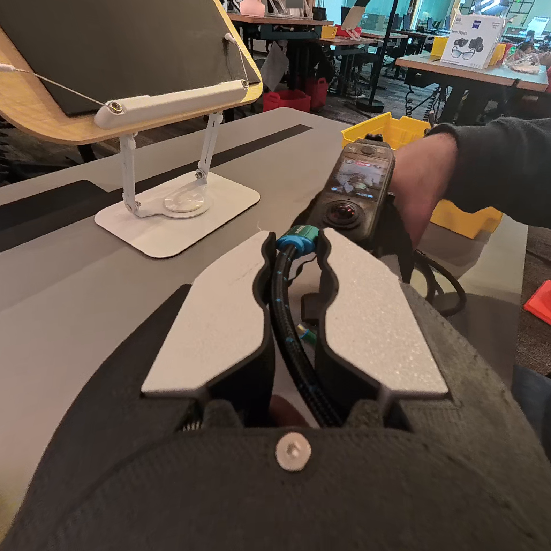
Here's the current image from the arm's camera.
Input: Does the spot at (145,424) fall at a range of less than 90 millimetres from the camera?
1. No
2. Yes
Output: 2
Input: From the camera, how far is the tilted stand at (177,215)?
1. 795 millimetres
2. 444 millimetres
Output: 2
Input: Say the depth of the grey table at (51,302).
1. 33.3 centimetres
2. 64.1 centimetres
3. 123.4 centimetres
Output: 1
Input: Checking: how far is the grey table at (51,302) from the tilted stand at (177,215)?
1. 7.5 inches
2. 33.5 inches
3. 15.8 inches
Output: 1
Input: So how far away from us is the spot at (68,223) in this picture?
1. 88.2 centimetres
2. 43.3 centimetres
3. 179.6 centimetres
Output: 2
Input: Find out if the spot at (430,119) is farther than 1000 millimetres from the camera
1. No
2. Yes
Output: 2
